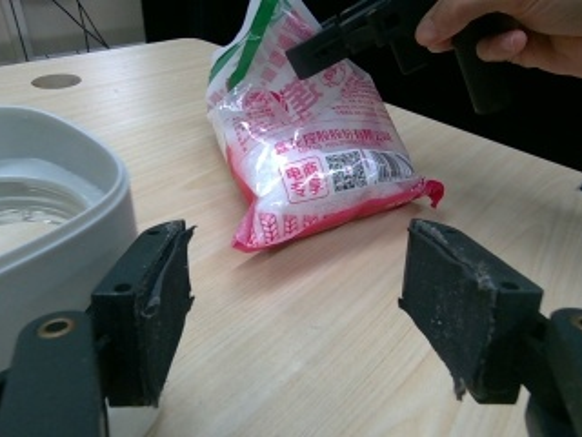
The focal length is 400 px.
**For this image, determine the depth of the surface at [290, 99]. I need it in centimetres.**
26.8 cm

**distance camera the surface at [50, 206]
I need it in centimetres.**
12.1 cm

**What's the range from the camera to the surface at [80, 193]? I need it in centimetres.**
11.5 cm

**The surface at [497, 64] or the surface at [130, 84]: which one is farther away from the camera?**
the surface at [130, 84]

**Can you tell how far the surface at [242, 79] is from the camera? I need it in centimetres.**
27.3 cm

